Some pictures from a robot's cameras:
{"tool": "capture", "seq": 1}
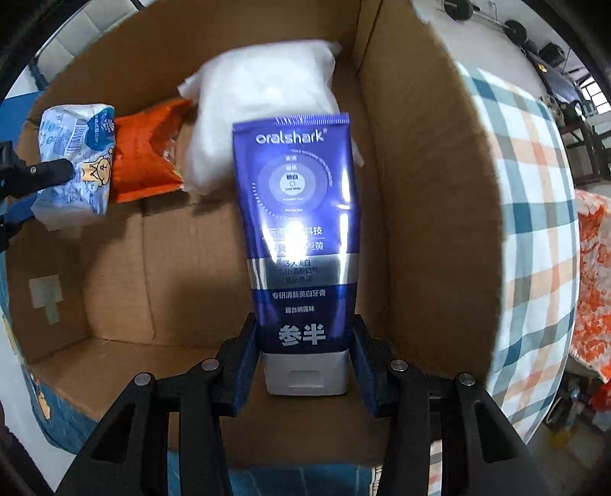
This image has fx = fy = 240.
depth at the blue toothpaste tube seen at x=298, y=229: 9.3 centimeters
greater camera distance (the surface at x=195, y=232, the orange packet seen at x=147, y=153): The surface at x=195, y=232
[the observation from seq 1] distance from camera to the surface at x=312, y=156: 8.7 centimeters
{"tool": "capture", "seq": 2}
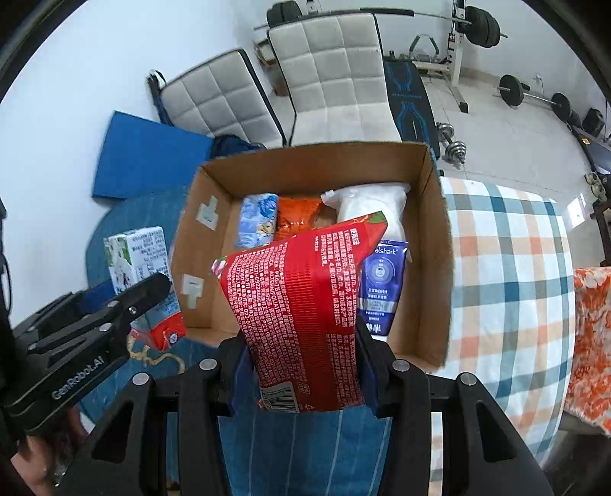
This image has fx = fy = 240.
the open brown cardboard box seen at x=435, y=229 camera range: 25.4 centimeters
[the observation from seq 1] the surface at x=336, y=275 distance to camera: 9.6 centimeters
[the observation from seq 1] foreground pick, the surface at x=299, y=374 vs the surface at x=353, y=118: The surface at x=299, y=374
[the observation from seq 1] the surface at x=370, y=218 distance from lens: 17.5 centimeters
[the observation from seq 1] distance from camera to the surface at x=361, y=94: 16.6 centimeters
